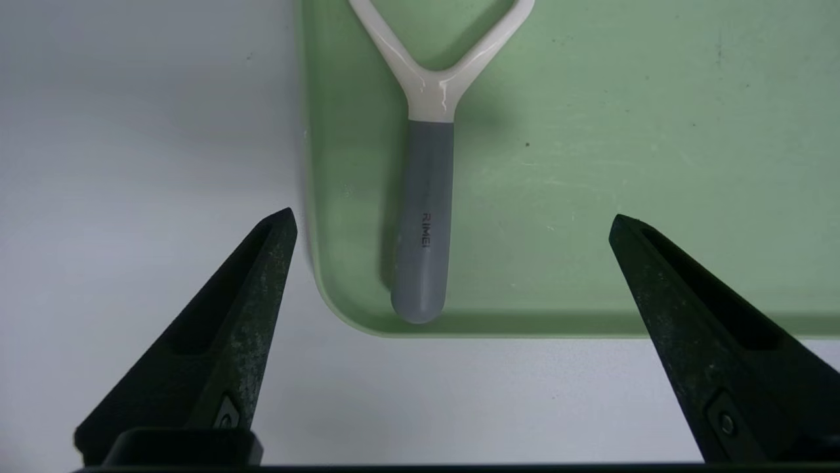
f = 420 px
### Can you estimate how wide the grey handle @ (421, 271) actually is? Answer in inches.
Something like 0.8 inches.

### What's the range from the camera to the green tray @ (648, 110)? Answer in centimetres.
Looks like 17.0 centimetres.

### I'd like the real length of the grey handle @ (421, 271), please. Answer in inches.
It measures roughly 3.2 inches.

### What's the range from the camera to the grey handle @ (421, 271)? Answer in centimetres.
17.1 centimetres or so.

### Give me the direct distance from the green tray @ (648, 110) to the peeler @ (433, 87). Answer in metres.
roughly 0.089 metres

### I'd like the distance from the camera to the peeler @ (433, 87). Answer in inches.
That's 6.0 inches.

